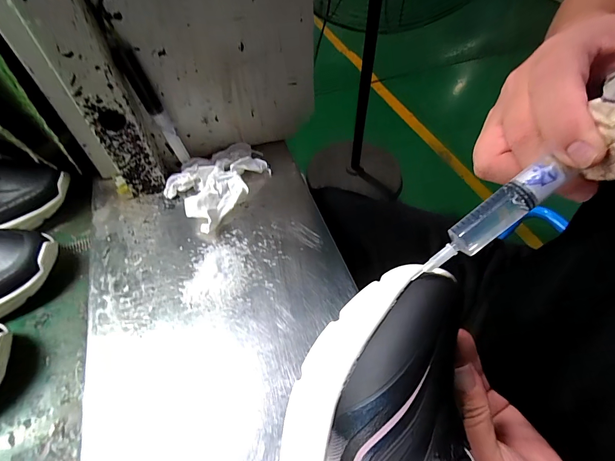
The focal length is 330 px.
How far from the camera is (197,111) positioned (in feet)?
1.238

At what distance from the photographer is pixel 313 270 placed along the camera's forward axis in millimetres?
323

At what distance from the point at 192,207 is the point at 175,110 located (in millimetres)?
111

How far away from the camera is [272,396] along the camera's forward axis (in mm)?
257

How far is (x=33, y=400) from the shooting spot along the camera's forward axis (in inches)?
11.19

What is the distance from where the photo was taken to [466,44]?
6.684 ft

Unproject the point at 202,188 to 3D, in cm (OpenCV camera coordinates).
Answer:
(-11.9, -4.8, 38.3)

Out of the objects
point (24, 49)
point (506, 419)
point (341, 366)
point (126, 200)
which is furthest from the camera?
point (126, 200)

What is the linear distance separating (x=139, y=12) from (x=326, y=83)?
140.1 cm

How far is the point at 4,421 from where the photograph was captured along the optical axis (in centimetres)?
27.5

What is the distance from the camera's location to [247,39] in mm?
336

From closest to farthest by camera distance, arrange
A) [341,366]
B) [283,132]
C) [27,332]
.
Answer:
[341,366], [27,332], [283,132]

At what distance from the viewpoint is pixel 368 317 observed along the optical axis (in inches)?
6.20

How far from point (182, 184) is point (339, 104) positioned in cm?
131.0

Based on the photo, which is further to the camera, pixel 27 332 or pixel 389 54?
pixel 389 54

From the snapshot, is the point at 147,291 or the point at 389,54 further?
the point at 389,54

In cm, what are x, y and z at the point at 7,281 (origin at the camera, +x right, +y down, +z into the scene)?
(-27.2, 4.7, 31.3)

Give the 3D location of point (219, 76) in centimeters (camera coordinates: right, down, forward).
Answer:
(-9.2, -16.3, 35.7)

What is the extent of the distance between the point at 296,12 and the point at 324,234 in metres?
0.228

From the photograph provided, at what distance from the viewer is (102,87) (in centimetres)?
29.2

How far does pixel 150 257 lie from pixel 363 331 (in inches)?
10.19

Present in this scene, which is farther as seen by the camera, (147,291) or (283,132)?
(283,132)

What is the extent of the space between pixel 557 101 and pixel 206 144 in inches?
14.32
